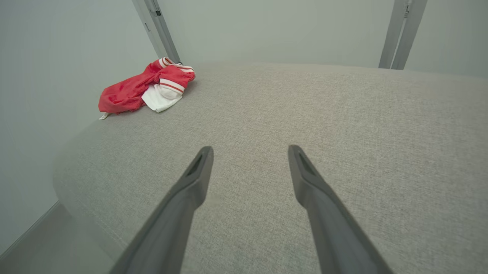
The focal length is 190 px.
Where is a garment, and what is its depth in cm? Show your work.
Position in the image: (166, 75)
Edges: (109, 112), (191, 67)
Size in pixels = sqrt((191 - 109)**2 + (112 - 67)**2) = 94 px
True size ~ 21.0 cm
Depth = focal length * true size / size in pixels = 190 * 21.0 / 94 = 42.4 cm
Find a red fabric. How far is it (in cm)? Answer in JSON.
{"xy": [121, 99], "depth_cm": 43.1}
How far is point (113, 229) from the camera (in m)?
0.241
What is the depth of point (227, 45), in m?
0.855
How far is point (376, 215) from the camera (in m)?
0.169
